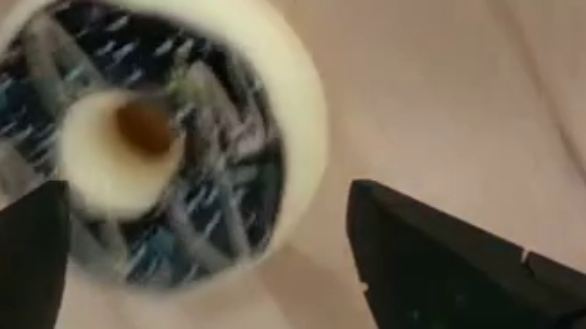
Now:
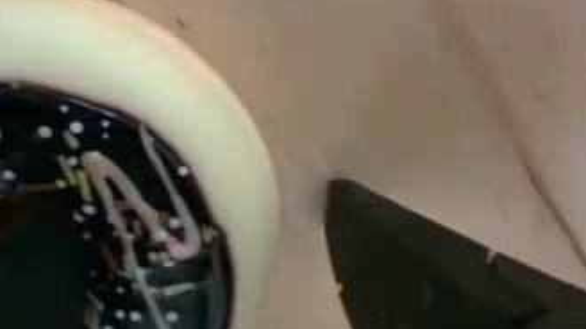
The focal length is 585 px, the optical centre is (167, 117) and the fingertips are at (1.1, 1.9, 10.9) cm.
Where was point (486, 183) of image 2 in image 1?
[520, 137]
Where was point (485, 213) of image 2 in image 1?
[521, 164]
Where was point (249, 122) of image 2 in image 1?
[311, 65]
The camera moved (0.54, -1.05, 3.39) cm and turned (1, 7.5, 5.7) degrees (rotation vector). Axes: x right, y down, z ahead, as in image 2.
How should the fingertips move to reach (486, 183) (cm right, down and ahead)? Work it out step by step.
Same point in image 1: (520, 137)
Lens distortion: small
Without the rotation = (520, 137) rotated by (-1, -7.5, -5.7) degrees = (424, 116)
Parallax in y = 116 - 183 = -67 px
Pixels from centre = 116 - 117 = -1 px
Depth = (focal length × move down - pixels from centre × move ahead) / parallax = (585 × (-1.05) - (-1) × 3.39) / (-67) = (-614.25 - (-3.39)) / (-67) = -610.86 / (-67) = 9.1 cm
Right of the camera = (x - centre x) × depth / focal length = (486 - 167) × 9.1 / 585 = 5.0 cm
Down from the camera = (y - centre y) × depth / focal length = (183 - 117) × 9.1 / 585 = 1.0 cm
Offset = (right, down, depth) - fingertips = (5.0, 1.0, 9.1) - (1.1, 1.9, 10.9) = (3.9, -0.9, -1.8) cm
Is that point where the fingertips would close? maybe
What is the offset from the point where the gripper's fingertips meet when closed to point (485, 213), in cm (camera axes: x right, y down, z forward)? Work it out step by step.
Same point in image 1: (521, 164)
Lens distortion: small
Without the rotation = (521, 164) rotated by (-1, -7.5, -5.7) degrees = (427, 141)
Parallax in y = 141 - 213 = -72 px
Pixels from centre = 141 - 117 = 24 px
Depth = (focal length × move down - pixels from centre × move ahead) / parallax = (585 × (-1.05) - 24 × 3.39) / (-72) = (-614.25 - 81.36) / (-72) = -695.61 / (-72) = 9.7 cm
Right of the camera = (x - centre x) × depth / focal length = (485 - 167) × 9.7 / 585 = 5.3 cm
Down from the camera = (y - centre y) × depth / focal length = (213 - 117) × 9.7 / 585 = 1.6 cm
Offset = (right, down, depth) - fingertips = (5.3, 1.6, 9.7) - (1.1, 1.9, 10.9) = (4.2, -0.3, -1.2) cm
Is that point where the fingertips would close? maybe
